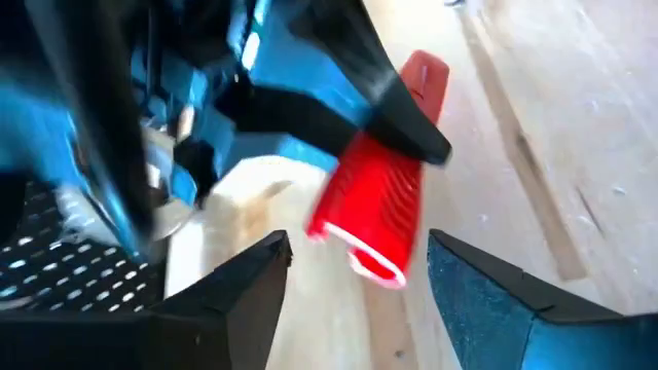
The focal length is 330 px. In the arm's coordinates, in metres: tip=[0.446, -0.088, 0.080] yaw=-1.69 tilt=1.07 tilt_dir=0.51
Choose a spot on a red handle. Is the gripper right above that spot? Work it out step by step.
Red handle: at (378, 206)
Spot straight below the gripper: (362, 245)
Offset right in the picture ≈ 0.012 m
Offset up in the picture ≈ 0.009 m
Picture right, in the arm's axes = (cos(yaw), sin(yaw)) = (cos(-1.69), sin(-1.69)) = (-0.119, -0.993)
Picture up, in the arm's axes = (-sin(yaw), cos(yaw)) = (0.993, -0.119)
Move = offset right * picture right + offset up * picture up = 0.012 * (-0.119, -0.993) + 0.009 * (0.993, -0.119) = (0.008, -0.013) m
Target = tip + move = (0.446, -0.088) + (0.008, -0.013) = (0.454, -0.101) m
Distance to move = sqrt(0.008^2 + (-0.013)^2) = 0.015 m
Lined up (within 0.02 m)? 0.015 < 0.02, so yes
